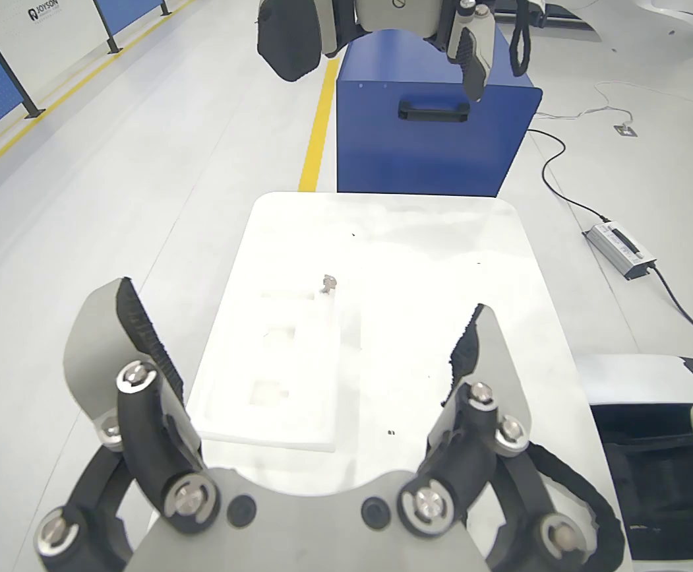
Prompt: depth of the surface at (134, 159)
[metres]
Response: About 1.89 m.

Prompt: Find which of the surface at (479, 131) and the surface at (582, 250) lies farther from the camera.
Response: The surface at (582, 250), I'd say.

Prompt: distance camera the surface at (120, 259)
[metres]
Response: Somewhere near 1.38 m.

